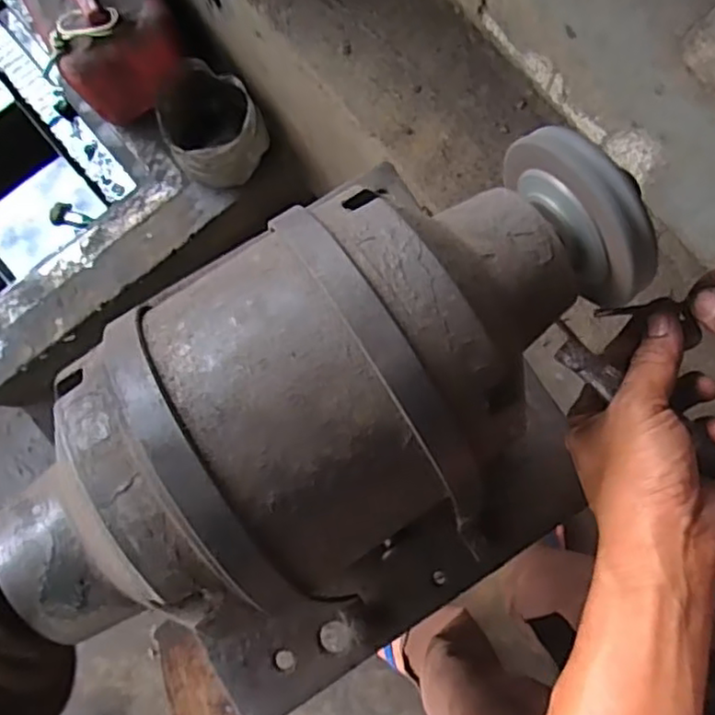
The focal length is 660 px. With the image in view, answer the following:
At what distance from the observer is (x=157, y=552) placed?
26.3 cm

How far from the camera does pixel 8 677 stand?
0.311m

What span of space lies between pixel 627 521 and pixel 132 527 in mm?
221

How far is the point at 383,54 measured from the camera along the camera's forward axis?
790mm

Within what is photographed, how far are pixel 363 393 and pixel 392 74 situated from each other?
2.084 ft

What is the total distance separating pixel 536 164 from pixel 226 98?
0.992 metres

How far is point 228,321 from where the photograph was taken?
279 mm

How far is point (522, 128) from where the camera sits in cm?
76.6

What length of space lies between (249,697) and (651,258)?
1.269 ft

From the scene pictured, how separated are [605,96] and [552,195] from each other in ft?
1.377

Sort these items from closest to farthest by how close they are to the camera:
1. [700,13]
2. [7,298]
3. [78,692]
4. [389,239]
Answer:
[389,239] → [700,13] → [7,298] → [78,692]

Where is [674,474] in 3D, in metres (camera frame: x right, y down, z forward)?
(0.150, 0.055, 0.311)

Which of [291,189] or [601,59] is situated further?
[291,189]

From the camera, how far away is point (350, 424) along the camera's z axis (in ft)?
0.877

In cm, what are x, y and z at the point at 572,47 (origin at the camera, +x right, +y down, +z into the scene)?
(22.1, -31.8, 65.5)

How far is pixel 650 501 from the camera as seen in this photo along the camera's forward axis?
1.013 feet

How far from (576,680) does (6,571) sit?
0.259 metres

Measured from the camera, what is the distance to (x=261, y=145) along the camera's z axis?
1.158 metres

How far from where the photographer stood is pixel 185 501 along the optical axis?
10.18 inches

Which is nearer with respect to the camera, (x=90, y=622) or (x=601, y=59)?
(x=90, y=622)

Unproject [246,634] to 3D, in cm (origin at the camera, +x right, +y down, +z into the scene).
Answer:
(-7.7, 19.2, 47.1)

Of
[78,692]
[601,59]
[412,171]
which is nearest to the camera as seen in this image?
[601,59]

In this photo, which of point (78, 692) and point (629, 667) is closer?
point (629, 667)
